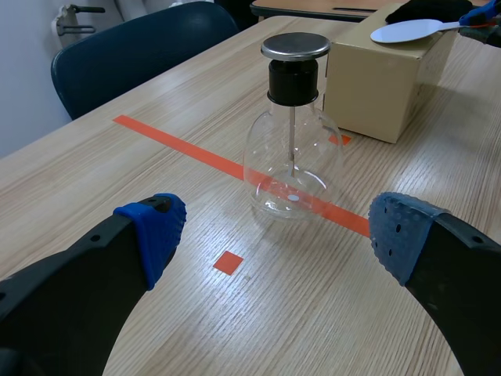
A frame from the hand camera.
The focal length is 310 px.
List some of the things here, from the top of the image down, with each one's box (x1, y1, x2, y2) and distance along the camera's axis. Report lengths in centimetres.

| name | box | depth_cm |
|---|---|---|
| dark blue chair | [51, 2, 239, 119] | 54.1 |
| cardboard box | [324, 4, 456, 143] | 33.9 |
| white spatula | [370, 19, 462, 43] | 32.6 |
| glass jar | [243, 33, 343, 219] | 25.5 |
| orange tape strip | [114, 115, 369, 237] | 29.3 |
| orange tape strip | [214, 251, 243, 276] | 27.7 |

